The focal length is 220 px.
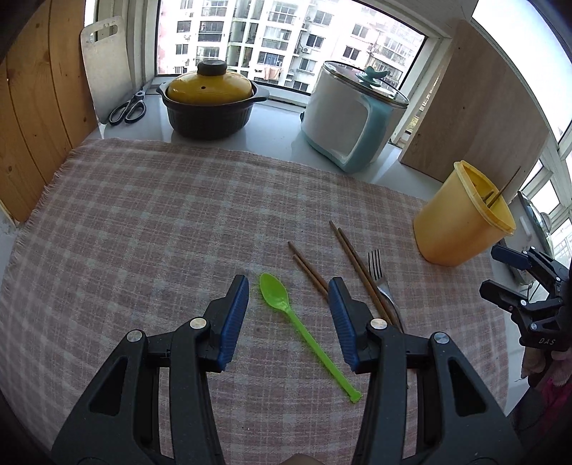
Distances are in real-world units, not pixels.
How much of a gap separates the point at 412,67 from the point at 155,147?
581 millimetres

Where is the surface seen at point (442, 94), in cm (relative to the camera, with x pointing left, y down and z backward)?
(-33.1, -28.0, -31.9)

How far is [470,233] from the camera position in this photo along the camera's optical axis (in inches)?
8.65

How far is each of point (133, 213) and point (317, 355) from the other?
269 millimetres

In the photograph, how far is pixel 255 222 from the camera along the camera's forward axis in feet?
0.87

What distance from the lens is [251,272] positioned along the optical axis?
230 millimetres

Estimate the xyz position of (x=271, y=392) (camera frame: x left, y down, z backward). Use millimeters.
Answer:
(14, 156, -164)

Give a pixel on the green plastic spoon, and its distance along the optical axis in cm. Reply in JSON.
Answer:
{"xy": [286, 309], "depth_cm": 21.1}

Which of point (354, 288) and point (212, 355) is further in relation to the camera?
point (354, 288)

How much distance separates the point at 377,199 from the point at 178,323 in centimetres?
33.6

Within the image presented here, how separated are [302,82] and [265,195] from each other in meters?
0.36

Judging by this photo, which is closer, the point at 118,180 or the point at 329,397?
the point at 329,397

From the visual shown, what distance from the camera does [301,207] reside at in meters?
0.29

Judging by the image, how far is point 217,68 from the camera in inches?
10.50

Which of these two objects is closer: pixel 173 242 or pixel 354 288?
pixel 173 242

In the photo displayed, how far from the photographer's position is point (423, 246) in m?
0.30

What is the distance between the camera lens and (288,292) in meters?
0.23

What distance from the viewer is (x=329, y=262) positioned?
0.26m
